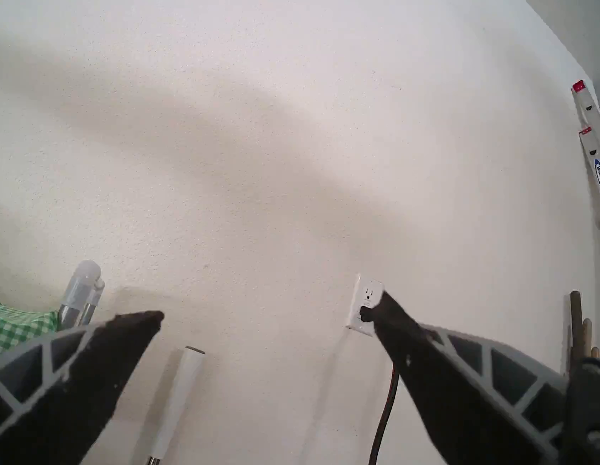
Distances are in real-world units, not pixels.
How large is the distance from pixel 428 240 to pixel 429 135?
0.296 m

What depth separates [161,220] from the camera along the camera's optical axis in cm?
54.0

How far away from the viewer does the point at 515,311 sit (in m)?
0.948

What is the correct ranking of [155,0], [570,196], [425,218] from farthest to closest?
[570,196] → [425,218] → [155,0]

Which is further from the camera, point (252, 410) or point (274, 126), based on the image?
point (274, 126)

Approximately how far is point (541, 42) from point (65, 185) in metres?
2.172

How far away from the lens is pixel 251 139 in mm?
656

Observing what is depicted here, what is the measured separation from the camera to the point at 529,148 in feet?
3.947

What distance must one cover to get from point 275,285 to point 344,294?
15.0 cm

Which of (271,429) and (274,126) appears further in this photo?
(274,126)

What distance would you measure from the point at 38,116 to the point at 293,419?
655 mm

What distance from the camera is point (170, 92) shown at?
1.950 feet

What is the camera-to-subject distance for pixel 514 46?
139.5 centimetres

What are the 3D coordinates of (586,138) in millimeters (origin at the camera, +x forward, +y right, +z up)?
(1514, 1378, 438)

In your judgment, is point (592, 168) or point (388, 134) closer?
point (388, 134)

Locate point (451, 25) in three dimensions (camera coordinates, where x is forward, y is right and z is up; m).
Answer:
(1.153, 0.546, 0.728)

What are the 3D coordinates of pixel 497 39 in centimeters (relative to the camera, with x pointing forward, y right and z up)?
(131.6, 81.8, 78.1)

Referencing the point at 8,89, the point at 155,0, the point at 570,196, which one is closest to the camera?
the point at 8,89

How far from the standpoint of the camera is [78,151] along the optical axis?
1.629 feet

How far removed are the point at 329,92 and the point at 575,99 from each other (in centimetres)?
167.0

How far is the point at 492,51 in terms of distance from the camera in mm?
1262

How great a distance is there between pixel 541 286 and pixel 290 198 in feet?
2.924

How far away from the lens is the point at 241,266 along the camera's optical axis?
0.591m
